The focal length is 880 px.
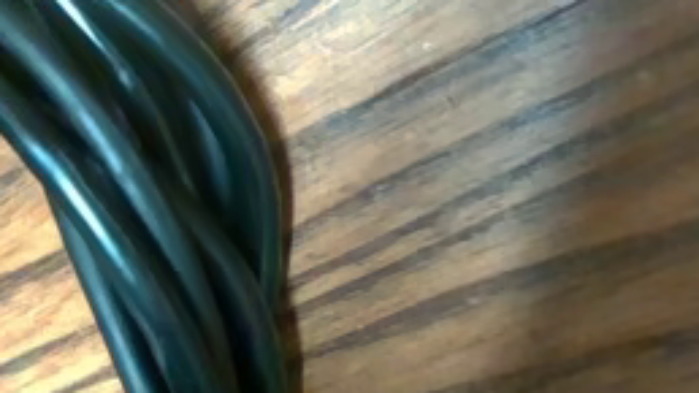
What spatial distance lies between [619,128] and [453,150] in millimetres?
15

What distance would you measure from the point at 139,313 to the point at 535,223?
0.040 meters

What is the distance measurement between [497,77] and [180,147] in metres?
0.034

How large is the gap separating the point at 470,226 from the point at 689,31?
0.089 ft

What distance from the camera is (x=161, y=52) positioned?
0.087 meters

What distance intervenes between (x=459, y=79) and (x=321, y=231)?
0.022m

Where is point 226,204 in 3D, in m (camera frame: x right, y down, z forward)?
(-0.014, 0.001, 0.095)

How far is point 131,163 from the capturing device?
0.088m

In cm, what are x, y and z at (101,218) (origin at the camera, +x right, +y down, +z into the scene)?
(-2.5, 0.2, 8.8)

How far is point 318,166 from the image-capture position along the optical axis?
94 millimetres

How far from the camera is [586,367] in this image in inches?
3.58

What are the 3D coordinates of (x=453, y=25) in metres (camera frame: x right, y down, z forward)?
(0.010, -0.017, 0.086)

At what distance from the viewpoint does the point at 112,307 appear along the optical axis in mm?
91

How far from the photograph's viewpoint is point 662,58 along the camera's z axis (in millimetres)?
81

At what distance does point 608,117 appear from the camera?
0.084 meters

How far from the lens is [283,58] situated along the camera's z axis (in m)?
0.093

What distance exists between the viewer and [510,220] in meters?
0.090
